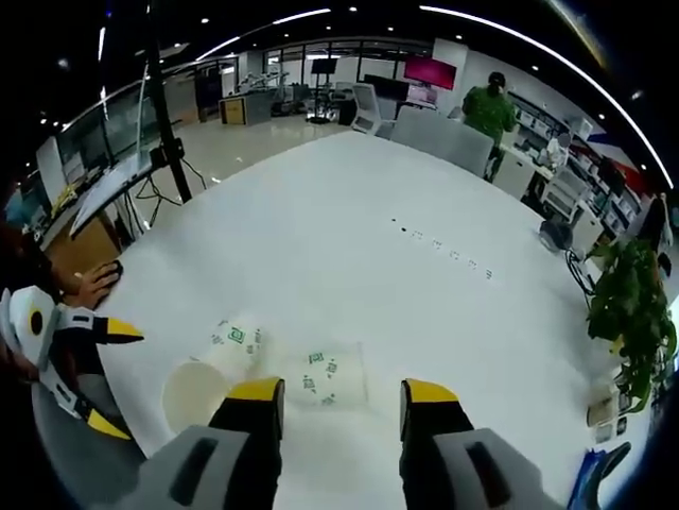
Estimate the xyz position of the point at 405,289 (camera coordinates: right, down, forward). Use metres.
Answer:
(0.103, 0.027, 0.343)

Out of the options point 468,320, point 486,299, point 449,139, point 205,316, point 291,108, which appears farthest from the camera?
point 291,108

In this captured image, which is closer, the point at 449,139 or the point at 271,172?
the point at 271,172

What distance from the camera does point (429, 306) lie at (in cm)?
32.5

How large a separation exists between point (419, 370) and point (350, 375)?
0.120 meters

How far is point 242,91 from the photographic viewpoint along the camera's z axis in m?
3.272

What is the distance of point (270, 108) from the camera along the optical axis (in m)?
3.558

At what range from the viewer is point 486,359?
26.7cm

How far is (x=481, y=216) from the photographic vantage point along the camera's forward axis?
523 millimetres

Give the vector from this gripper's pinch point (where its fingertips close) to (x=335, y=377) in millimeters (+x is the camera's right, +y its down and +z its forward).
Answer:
(-16, 43, 65)

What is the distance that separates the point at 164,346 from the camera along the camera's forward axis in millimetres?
241

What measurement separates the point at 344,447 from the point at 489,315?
30.8 centimetres

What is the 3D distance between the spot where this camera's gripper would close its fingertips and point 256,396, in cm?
6.7

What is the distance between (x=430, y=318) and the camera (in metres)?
0.312

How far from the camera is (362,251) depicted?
0.391 metres

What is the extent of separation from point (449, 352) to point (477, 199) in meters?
0.552

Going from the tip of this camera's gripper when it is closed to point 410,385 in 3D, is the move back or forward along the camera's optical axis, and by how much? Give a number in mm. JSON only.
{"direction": "back", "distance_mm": 34}

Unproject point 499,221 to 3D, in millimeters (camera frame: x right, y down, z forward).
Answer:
(466, -150, 525)

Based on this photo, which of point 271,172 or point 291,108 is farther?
point 291,108

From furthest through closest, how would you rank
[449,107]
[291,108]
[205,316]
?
[291,108] → [449,107] → [205,316]

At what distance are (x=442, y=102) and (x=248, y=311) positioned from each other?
14.654 feet

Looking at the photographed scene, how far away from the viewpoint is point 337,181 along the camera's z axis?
55.6 cm

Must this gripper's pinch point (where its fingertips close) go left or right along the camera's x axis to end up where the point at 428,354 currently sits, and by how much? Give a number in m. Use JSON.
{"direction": "right", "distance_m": 0.108}

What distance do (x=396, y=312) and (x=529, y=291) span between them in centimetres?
34.0

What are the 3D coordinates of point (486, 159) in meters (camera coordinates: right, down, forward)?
(0.608, -0.470, 0.698)

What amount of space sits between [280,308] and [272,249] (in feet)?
0.404

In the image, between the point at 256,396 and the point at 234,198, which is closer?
the point at 256,396
